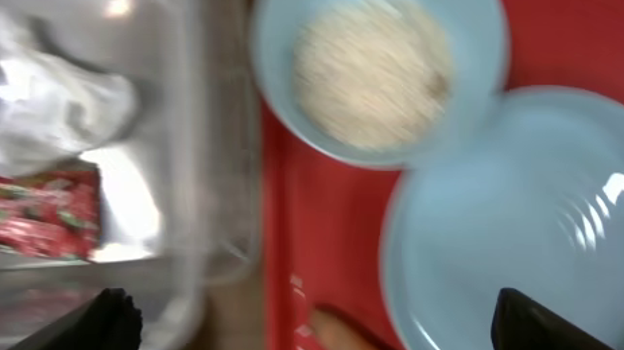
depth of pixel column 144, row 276 246 millimeters.
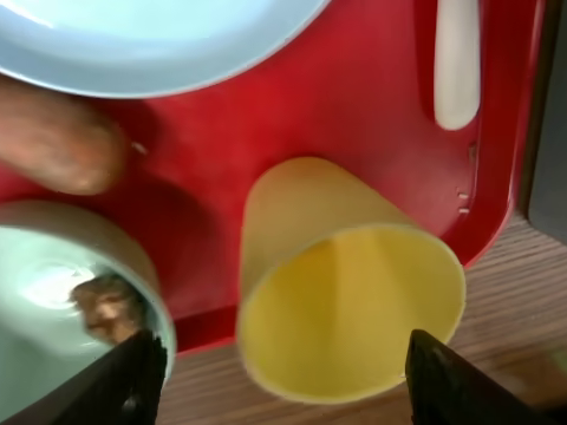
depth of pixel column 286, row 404 274 millimeters.
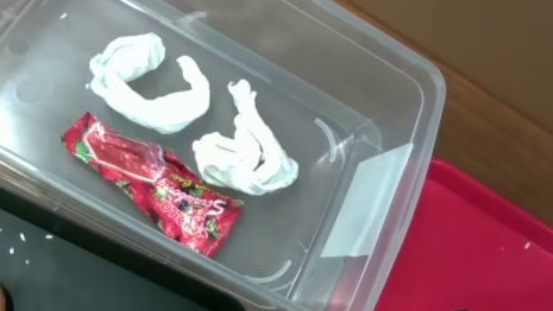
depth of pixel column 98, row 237 287 millimeters.
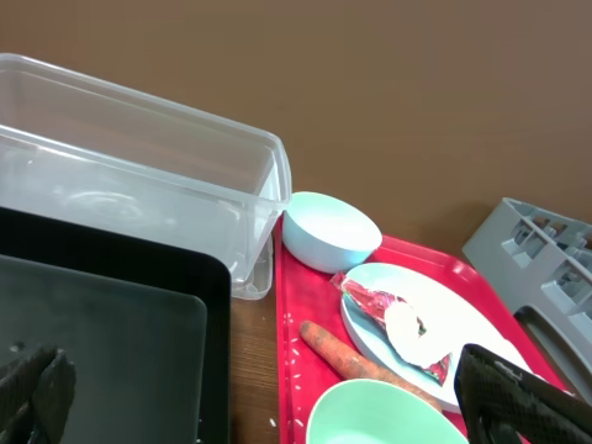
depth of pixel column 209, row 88 555 millimeters.
